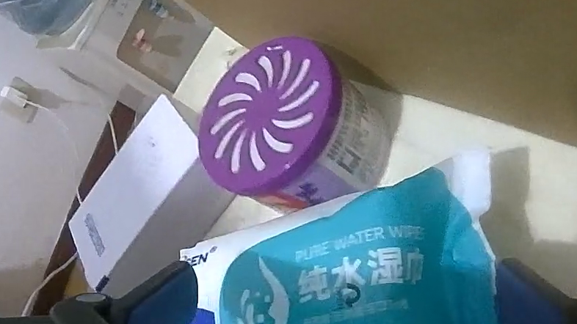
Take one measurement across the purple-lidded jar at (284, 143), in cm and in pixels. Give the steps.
Actual size ≈ 6.1 cm
Edges: (232, 191), (350, 83)
Size in pixels = √((350 - 232)² + (191 - 83)²) = 160 px
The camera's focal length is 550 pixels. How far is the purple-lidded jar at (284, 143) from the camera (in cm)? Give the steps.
Depth = focal length · actual size / size in pixels = 550 · 6.1 / 160 = 21.0 cm
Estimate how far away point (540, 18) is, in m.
0.12
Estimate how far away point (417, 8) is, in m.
0.16
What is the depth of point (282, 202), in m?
0.21
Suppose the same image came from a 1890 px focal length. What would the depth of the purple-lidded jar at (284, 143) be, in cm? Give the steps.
Depth = focal length · actual size / size in pixels = 1890 · 6.1 / 160 = 72.1 cm
